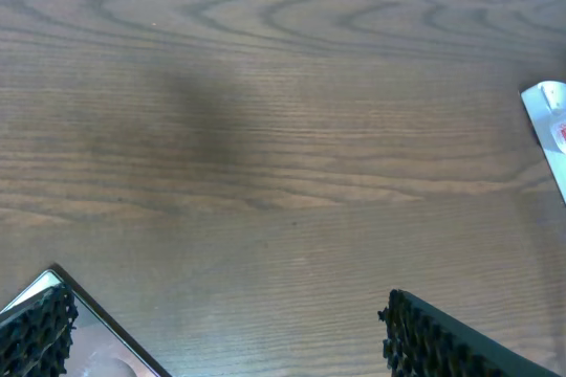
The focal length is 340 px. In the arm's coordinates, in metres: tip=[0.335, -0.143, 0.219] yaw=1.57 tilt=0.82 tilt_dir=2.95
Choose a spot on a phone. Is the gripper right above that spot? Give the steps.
Phone: pixel (107, 354)
Where the gripper would land: (184, 308)
Error right in the image ~ -0.061 m
Error up in the image ~ -0.036 m
Image right, in the arm's axes = (cos(yaw), sin(yaw)) = (cos(1.57), sin(1.57)) = (0.001, 1.000)
Image up, in the arm's axes = (-sin(yaw), cos(yaw)) = (-1.000, 0.001)
Move = error right * image right + error up * image up = -0.061 * (0.001, 1.000) + (-0.036) * (-1.000, 0.001) = (0.036, -0.061) m
Goal = tip + move = (0.335, -0.143) + (0.036, -0.061) = (0.371, -0.204) m
Length of the move = sqrt(0.036**2 + (-0.061)**2) = 0.071 m
Lined up (within 0.02 m)? 0.071 >= 0.02, so no
